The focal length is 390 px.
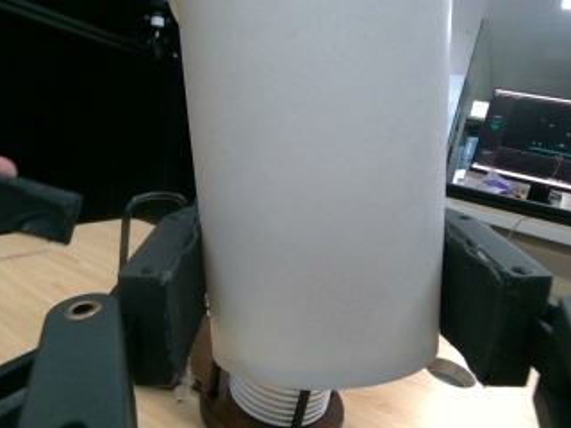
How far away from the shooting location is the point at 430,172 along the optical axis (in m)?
0.072

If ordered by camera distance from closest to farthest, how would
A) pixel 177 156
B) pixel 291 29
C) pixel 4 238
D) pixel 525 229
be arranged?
pixel 291 29, pixel 4 238, pixel 525 229, pixel 177 156

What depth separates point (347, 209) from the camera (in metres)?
0.065

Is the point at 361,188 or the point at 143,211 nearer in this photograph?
the point at 361,188

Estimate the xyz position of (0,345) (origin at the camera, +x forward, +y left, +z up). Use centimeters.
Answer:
(29.9, 22.1, -10.2)

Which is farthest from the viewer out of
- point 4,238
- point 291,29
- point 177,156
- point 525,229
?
point 177,156

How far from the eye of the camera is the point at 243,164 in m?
0.065

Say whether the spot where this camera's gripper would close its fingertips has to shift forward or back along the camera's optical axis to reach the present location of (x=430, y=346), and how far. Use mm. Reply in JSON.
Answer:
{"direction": "back", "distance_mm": 31}

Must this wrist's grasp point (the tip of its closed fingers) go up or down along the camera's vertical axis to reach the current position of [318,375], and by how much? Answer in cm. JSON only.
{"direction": "down", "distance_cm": 2.3}

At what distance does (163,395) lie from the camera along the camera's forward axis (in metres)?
0.281

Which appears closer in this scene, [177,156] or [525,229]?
[525,229]

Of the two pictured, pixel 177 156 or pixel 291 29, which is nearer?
pixel 291 29

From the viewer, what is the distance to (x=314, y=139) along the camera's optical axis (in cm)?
6.1

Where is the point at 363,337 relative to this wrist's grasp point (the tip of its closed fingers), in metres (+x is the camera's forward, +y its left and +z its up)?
(-0.041, -0.006, -0.016)

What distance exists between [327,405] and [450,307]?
23.0cm

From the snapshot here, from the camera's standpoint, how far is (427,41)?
0.217ft

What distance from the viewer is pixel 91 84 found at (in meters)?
1.254

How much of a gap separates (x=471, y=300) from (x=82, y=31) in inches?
53.90

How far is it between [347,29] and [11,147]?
1318 millimetres

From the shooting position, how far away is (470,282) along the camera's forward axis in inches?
3.02

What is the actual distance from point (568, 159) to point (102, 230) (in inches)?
66.87

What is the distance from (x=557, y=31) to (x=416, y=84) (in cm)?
451.2

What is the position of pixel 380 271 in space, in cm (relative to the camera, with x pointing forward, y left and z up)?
(7.0, -1.7, -1.0)

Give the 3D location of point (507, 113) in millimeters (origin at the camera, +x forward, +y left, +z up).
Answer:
(1593, -918, 417)

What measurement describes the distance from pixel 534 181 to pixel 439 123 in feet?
5.973

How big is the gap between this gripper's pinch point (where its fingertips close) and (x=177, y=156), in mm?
1508

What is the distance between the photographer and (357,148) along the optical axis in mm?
63
